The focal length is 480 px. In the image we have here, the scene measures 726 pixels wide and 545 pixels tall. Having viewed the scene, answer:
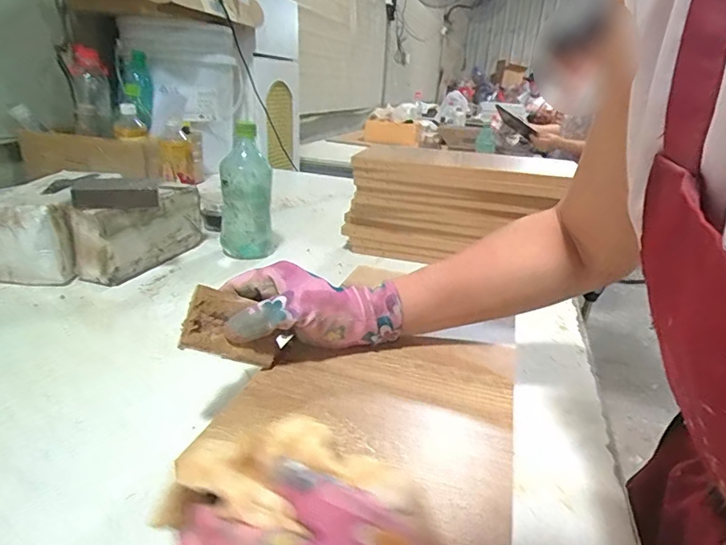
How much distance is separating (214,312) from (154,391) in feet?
0.449

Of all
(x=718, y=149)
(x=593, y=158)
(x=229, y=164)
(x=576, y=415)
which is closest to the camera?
(x=718, y=149)

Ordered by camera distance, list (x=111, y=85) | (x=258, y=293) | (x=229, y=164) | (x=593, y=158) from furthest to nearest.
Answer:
(x=111, y=85)
(x=229, y=164)
(x=258, y=293)
(x=593, y=158)

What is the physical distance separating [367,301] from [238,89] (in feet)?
4.068

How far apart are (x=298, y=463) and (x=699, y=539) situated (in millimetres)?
273

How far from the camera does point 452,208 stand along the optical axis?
2.512ft

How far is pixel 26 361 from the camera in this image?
18.22 inches

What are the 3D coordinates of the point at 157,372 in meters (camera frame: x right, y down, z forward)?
(-0.200, 0.097, 0.465)

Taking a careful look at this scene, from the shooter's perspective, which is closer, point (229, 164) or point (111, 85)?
point (229, 164)

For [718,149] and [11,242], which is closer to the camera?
[718,149]

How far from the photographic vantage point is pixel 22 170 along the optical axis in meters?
1.072

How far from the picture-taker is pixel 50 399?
0.414 metres

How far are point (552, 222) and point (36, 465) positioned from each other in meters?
0.438

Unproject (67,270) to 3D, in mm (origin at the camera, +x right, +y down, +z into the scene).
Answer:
(-384, -3, 623)

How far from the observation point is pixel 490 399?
14.05 inches

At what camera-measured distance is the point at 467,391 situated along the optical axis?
0.366 m

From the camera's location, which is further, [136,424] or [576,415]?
[576,415]

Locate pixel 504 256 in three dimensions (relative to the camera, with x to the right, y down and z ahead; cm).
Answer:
(12.1, -1.3, 41.1)

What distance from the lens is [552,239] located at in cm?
40.1

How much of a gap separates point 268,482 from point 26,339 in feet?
1.314

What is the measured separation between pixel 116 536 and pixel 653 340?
8.332 ft

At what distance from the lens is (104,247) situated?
62.9cm

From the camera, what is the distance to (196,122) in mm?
1331
